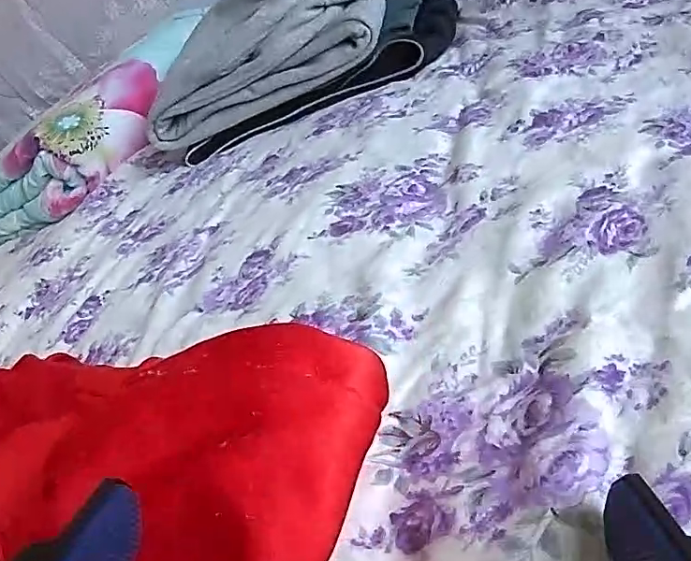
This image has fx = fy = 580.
The additional distance from the camera to point <371, 156>, beyond point <620, 274>, is 157 mm.
Measured from the camera, point <317, 70> is 457 mm away.
A string stretched from point <371, 156> to point <649, 323> would measure 210 mm.
